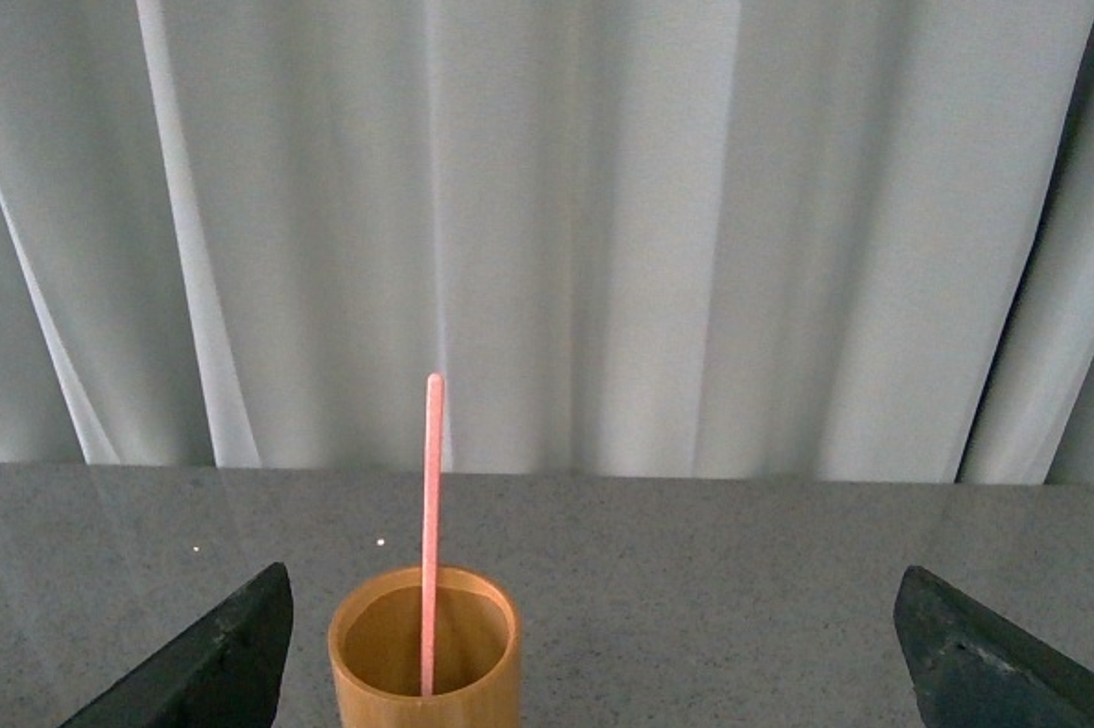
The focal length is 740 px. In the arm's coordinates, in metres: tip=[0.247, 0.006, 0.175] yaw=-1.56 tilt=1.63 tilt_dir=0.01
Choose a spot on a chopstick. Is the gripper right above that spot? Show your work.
Chopstick: pixel (430, 524)
Where the gripper would land: below the image
Error right in the image ≈ -0.051 m
Error up in the image ≈ 0.200 m
Image right, in the arm's axes = (cos(yaw), sin(yaw)) = (cos(-1.56), sin(-1.56)) = (0.011, -1.000)
Image up, in the arm's axes = (-sin(yaw), cos(yaw)) = (1.000, 0.011)
Move = error right × image right + error up × image up = -0.051 × (0.011, -1.000) + 0.200 × (1.000, 0.011) = (0.199, 0.053) m
New position = tip + move = (0.247, 0.006) + (0.199, 0.053) = (0.446, 0.059) m
Distance to move = √(0.199² + 0.053²) = 0.206 m
Lined up (within 0.02 m)? 0.206 ≥ 0.02, so no
